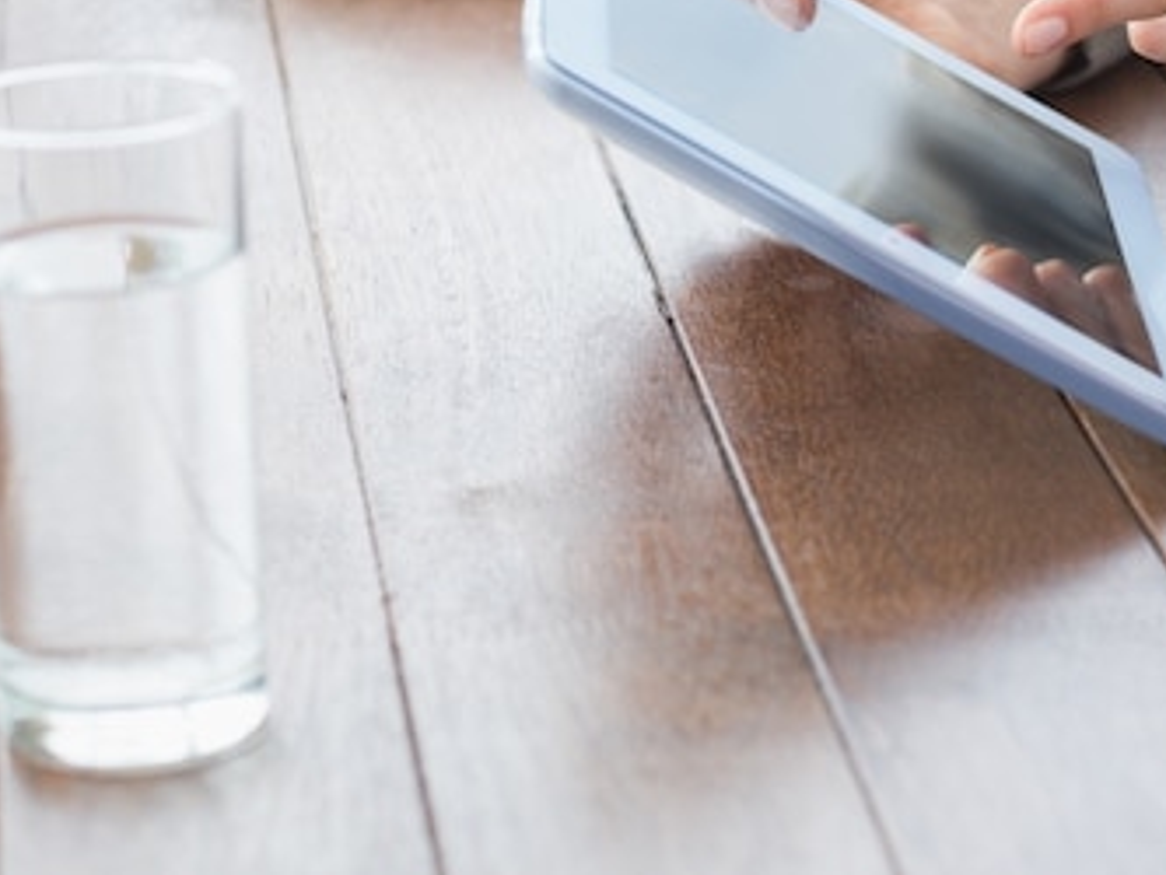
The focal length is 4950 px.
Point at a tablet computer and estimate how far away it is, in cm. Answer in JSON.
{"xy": [859, 141], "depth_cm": 125.6}
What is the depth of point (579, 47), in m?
1.197
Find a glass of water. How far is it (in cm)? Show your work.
Position in the image: (110, 407)
Endpoints: (82, 64), (138, 771)
Apparent size = sqrt((138 - 82)**2 + (771 - 64)**2) = 709 px
Physical size ~ 15.3 cm
Depth = focal length * physical size / apparent size = 4950 * 15.3 / 709 = 106.8 cm
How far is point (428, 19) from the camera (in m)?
1.580
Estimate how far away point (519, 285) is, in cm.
132.8
